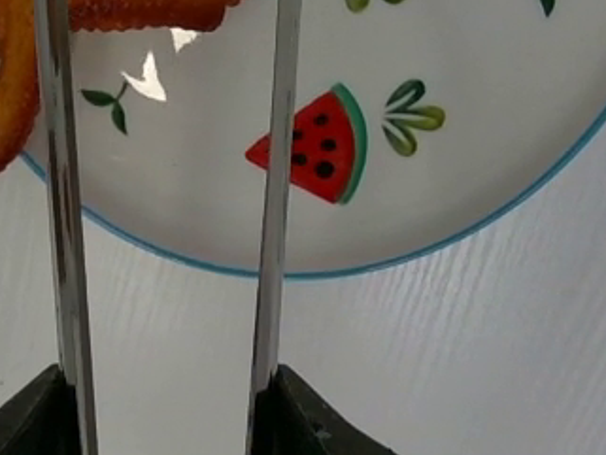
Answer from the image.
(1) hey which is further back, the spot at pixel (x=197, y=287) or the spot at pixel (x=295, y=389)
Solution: spot at pixel (x=197, y=287)
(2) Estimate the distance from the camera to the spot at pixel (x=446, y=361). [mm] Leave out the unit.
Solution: 264
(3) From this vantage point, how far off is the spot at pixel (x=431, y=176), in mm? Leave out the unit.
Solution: 237
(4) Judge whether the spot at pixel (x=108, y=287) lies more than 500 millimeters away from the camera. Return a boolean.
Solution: False
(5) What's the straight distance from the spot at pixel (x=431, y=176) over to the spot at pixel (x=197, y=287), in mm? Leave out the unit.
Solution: 84
